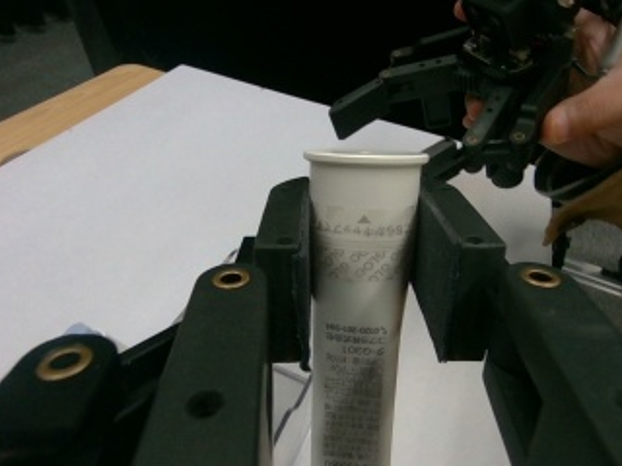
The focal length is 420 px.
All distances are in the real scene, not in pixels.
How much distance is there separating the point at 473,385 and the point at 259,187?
0.25 m

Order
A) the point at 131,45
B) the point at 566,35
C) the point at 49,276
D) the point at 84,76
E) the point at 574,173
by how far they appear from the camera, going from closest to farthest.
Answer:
the point at 566,35 → the point at 574,173 → the point at 49,276 → the point at 131,45 → the point at 84,76

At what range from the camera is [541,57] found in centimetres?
22.0

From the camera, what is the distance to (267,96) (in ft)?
1.79

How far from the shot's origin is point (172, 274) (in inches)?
12.88

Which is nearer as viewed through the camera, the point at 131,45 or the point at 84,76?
the point at 131,45

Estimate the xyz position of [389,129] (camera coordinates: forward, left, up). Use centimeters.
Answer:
(50.2, -9.5, 12.5)

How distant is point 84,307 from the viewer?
0.986ft

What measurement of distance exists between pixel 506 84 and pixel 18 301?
34.5 cm

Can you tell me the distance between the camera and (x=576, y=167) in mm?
292

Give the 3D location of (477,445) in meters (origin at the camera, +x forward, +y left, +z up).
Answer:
(0.249, -0.101, -0.129)

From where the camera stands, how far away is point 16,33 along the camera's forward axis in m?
2.12

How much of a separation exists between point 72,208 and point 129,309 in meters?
0.13

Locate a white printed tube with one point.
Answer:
(366, 292)

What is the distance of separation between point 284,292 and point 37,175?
0.41 m

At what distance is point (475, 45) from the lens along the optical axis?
0.798ft

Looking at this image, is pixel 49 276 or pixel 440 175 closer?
pixel 440 175

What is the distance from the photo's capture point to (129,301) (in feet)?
1.01
